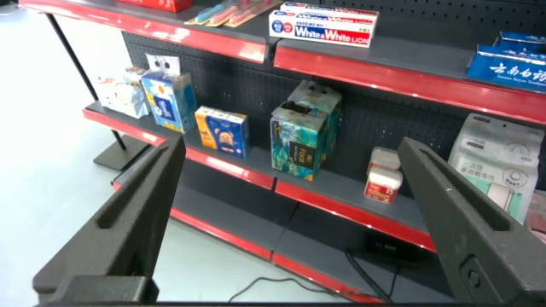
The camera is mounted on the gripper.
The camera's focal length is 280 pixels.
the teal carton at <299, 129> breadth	140mm
